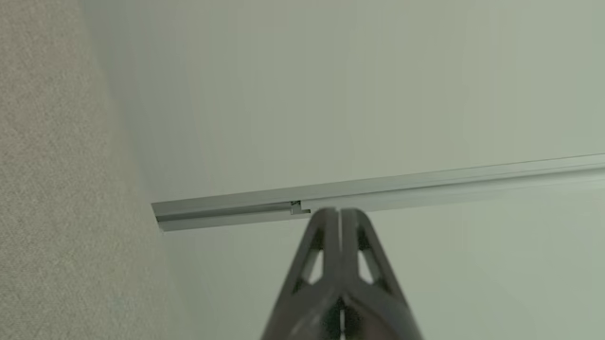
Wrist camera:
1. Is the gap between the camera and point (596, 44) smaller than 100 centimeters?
Yep
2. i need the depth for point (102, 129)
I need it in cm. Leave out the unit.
37.1
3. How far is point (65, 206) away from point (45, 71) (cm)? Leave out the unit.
8.4
